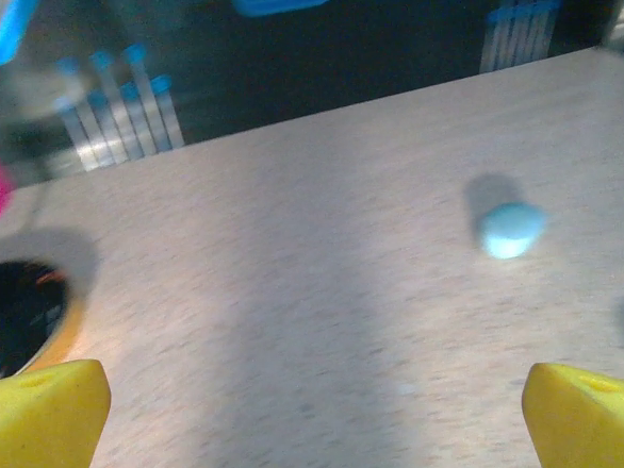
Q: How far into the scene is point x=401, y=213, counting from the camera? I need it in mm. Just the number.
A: 409
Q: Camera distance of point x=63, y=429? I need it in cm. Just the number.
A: 7.9
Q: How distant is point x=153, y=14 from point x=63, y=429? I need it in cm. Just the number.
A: 49.1
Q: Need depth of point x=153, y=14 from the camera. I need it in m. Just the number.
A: 0.458
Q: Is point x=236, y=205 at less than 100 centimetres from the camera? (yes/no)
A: yes
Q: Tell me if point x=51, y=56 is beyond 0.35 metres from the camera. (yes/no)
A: yes
